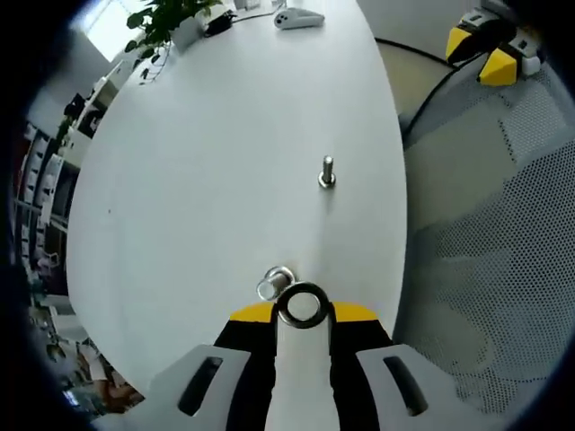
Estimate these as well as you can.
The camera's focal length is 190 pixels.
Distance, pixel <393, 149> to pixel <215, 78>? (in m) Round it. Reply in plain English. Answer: Somewhere around 0.40 m.
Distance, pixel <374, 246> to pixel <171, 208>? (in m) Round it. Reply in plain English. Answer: Somewhere around 0.30 m.
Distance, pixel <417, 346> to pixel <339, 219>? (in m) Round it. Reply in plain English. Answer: Somewhere around 0.20 m.
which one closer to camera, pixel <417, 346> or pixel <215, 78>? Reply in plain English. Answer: Going with pixel <417, 346>.
